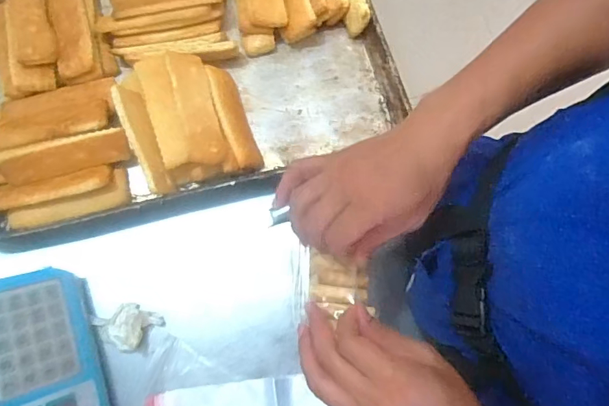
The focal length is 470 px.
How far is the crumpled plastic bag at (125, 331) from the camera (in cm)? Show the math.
Endpoints: (118, 350), (157, 313)
Physical size ≈ 6.7 cm
Size in pixels = √((157 - 118)² + (350 - 313)²) = 54 px
Distance from the camera = focal length × physical size / size in pixels = 470 × 6.7 / 54 = 58.3 cm
